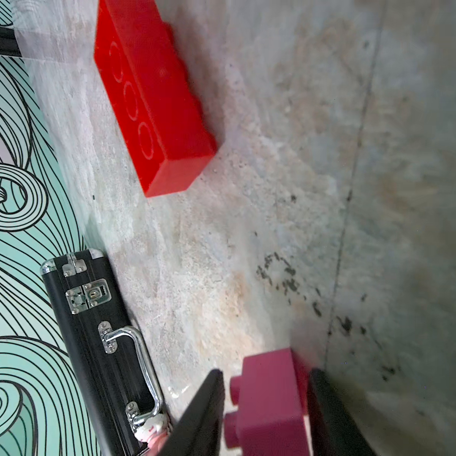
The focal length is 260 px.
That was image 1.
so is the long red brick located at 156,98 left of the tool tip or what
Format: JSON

{"answer": true}

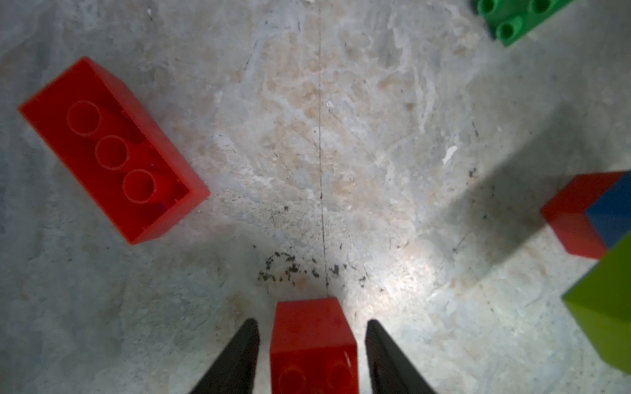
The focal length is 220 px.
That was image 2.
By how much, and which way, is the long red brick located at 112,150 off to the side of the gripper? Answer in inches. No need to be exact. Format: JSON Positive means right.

{"right_in": -3}

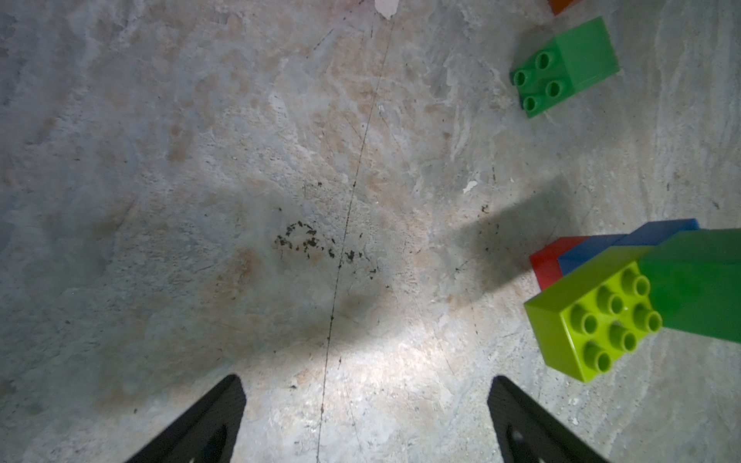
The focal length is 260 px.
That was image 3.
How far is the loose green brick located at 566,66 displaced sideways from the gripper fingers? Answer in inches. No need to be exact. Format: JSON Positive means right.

{"right_in": 5}

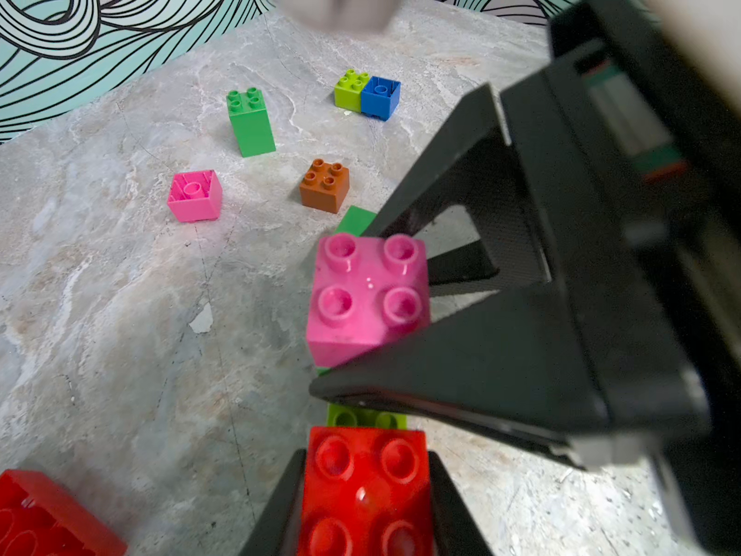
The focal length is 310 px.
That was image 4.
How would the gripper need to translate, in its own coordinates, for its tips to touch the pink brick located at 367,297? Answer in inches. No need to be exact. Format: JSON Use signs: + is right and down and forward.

{"right_in": 0, "down_in": -2, "forward_in": 0}

